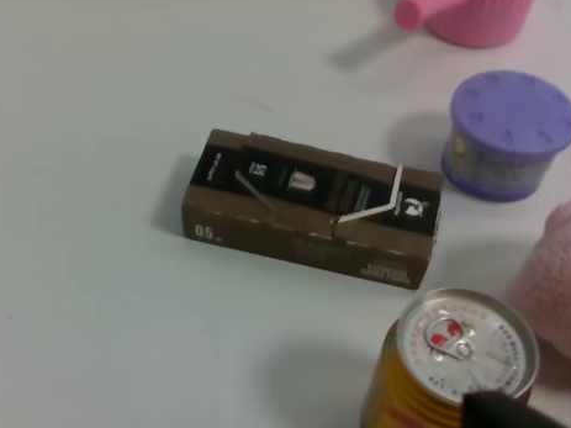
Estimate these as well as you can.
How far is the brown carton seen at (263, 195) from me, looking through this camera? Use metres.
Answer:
Roughly 0.470 metres.
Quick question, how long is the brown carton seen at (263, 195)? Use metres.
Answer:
About 0.153 metres, I think.
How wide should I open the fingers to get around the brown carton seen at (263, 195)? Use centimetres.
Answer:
Approximately 7.6 centimetres.
